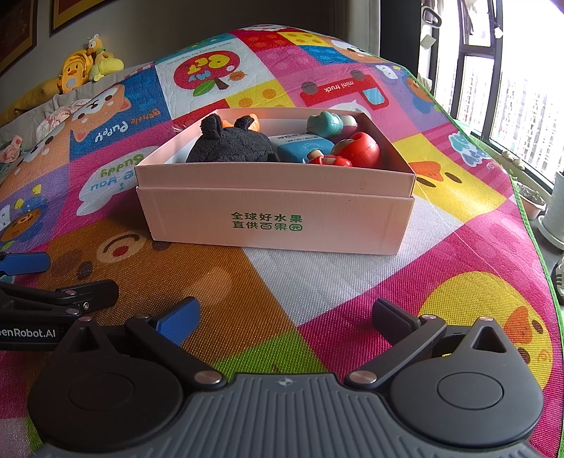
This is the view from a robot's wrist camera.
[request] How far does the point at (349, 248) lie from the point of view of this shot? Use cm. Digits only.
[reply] 19.1
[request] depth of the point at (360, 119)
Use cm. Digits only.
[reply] 30.2
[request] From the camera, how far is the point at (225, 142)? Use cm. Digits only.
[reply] 20.4
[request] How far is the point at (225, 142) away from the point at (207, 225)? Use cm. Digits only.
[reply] 7.2
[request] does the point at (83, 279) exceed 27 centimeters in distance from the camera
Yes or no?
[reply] no
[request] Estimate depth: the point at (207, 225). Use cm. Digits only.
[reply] 19.0
